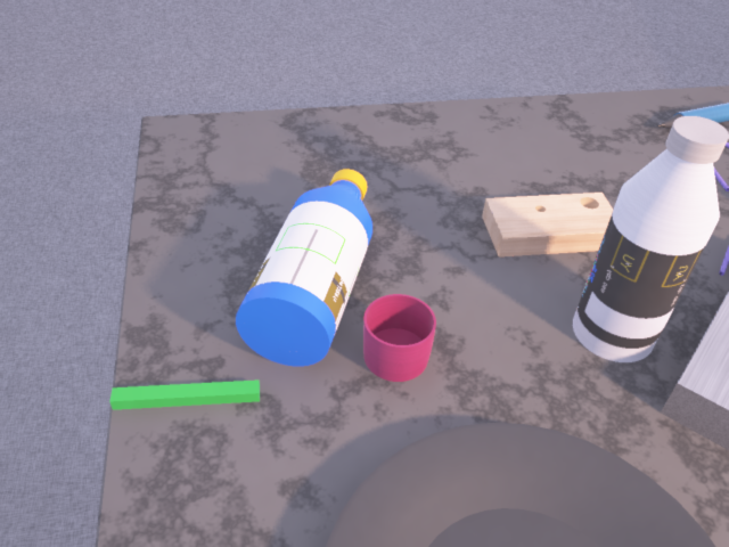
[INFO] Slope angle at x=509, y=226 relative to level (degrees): 0°
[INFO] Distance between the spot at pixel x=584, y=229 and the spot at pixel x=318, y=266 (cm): 23.7 cm
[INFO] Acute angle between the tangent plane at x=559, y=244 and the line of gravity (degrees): 0°
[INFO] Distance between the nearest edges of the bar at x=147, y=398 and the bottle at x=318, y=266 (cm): 2.3 cm
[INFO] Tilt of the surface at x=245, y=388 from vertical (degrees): 88°
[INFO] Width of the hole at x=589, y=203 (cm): 1.6 cm
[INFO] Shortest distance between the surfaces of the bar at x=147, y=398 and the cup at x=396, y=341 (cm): 7.3 cm
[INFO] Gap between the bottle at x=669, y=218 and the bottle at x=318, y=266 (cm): 16.0 cm
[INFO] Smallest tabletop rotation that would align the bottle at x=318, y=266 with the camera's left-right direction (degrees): 76°
